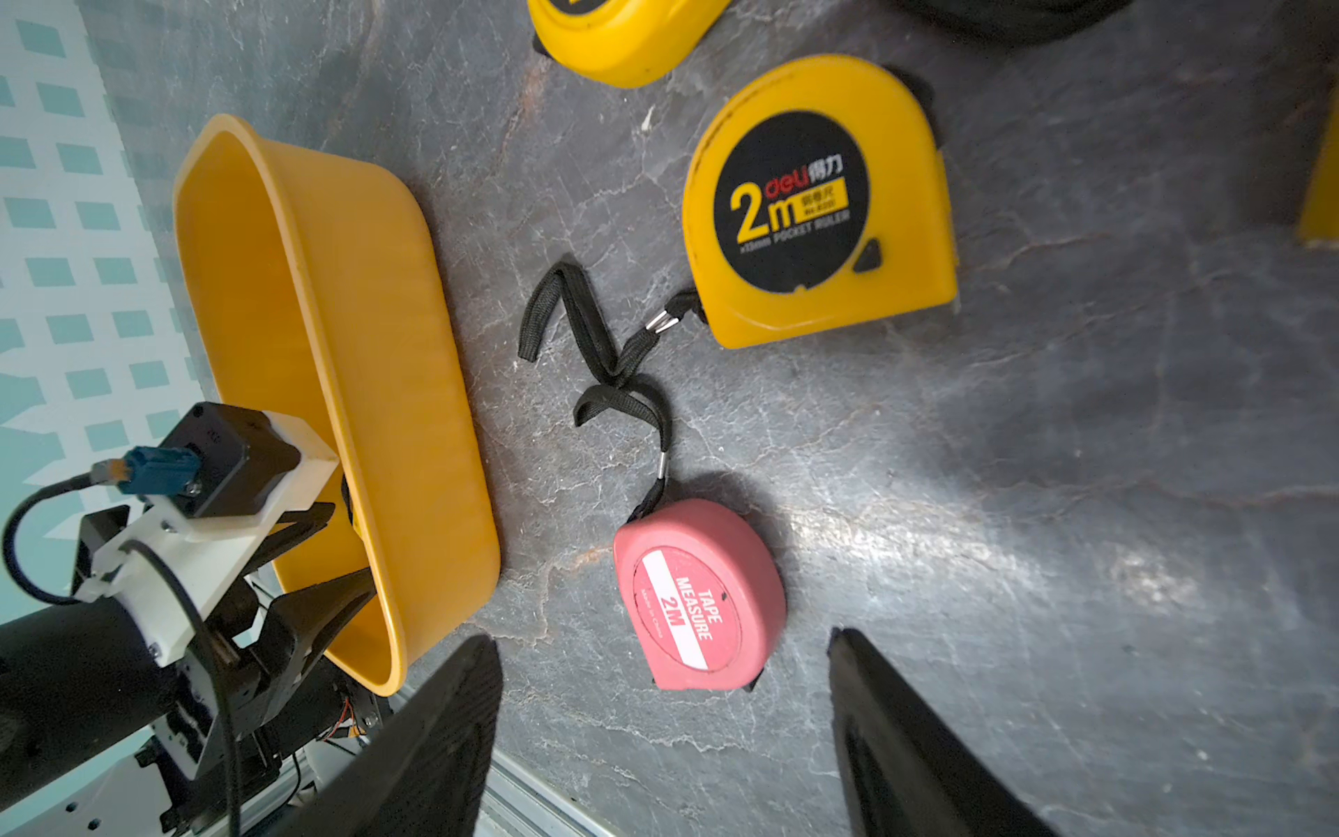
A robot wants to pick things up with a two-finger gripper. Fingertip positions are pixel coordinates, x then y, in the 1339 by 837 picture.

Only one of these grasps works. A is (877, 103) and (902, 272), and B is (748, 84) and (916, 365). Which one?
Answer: B

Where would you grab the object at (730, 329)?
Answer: [[775, 391], [844, 19]]

